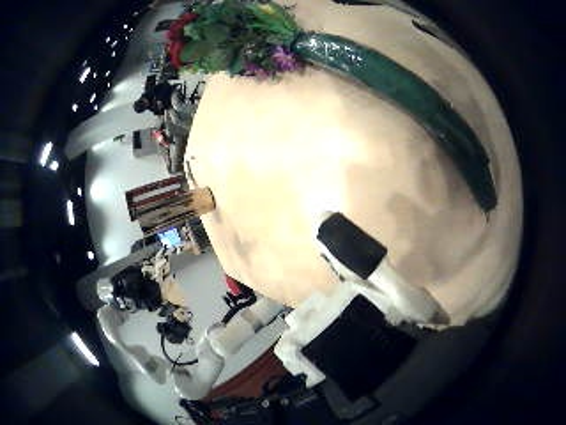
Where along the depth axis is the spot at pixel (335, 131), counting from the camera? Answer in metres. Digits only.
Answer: 0.15
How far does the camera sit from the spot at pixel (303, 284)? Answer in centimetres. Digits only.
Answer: 30
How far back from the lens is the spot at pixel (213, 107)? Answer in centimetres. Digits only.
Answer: 31
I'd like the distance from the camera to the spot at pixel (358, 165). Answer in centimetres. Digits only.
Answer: 15
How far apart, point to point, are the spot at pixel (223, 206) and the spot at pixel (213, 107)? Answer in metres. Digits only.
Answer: 0.33
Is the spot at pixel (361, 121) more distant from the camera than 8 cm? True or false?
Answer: true
